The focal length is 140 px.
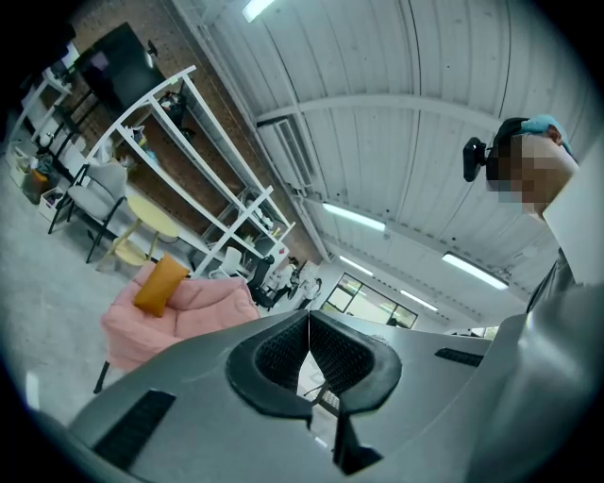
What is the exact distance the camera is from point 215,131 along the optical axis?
4.453ft

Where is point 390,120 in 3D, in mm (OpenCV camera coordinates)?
(880, -1243, 1070)

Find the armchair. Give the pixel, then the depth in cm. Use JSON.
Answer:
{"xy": [204, 310], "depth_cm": 76.4}

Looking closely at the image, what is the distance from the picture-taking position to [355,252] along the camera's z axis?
4.060 metres

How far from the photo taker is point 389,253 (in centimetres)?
307.4

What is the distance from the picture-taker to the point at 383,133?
1238mm

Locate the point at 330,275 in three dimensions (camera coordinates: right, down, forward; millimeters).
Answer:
(1108, 1442, 5806)

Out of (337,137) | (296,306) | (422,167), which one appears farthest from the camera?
(296,306)

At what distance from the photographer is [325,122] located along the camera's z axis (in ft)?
5.126

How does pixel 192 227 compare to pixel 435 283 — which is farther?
pixel 435 283

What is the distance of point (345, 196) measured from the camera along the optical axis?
258.6cm

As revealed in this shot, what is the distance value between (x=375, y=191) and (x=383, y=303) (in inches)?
176.32

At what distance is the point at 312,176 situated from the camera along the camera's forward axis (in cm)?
271.8

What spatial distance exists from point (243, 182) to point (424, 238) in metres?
3.192

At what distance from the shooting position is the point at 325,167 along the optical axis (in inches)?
90.65

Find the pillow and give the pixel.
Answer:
(158, 284)

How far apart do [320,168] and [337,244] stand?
2.543m

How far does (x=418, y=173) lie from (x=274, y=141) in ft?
6.964

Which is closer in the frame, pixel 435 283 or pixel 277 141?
pixel 277 141
